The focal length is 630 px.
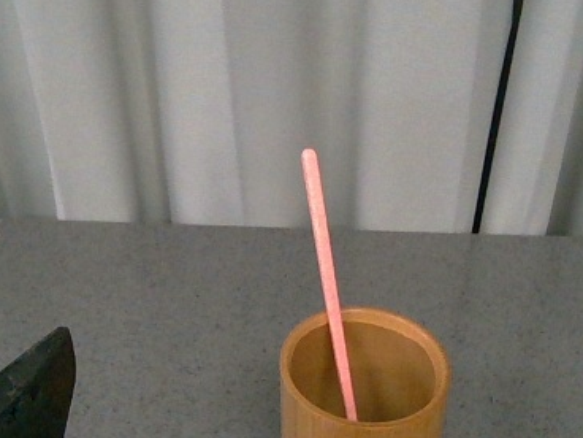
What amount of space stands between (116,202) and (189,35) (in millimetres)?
206

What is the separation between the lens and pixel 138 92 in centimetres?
62.6

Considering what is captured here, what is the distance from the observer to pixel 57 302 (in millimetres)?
549

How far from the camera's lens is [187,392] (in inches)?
18.19

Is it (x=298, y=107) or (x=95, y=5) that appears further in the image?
(x=298, y=107)

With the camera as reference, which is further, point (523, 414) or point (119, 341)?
point (119, 341)

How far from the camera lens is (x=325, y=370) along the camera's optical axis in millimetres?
346

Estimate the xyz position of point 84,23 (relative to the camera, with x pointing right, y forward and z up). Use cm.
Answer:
(-18.4, 55.0, 17.4)

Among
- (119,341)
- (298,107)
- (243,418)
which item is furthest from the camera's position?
(298,107)

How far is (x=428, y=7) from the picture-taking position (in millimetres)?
523

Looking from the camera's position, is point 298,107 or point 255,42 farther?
point 298,107

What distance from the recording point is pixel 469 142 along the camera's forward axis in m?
0.59

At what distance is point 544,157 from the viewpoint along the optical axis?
60.6 centimetres

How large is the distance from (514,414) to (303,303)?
7.49 inches

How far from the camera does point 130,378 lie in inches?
18.66

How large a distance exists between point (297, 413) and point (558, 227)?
488 millimetres

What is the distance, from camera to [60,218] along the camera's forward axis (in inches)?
26.41

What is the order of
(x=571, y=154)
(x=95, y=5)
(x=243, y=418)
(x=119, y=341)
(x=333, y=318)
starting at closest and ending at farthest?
(x=333, y=318)
(x=243, y=418)
(x=119, y=341)
(x=95, y=5)
(x=571, y=154)

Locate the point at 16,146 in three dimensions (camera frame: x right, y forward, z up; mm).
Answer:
(-304, 684, 80)

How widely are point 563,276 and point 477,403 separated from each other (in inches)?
7.65

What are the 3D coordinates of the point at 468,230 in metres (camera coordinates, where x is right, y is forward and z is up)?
(0.184, 0.665, -0.012)

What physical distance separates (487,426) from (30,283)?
40.6 centimetres

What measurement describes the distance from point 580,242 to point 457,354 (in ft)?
0.75
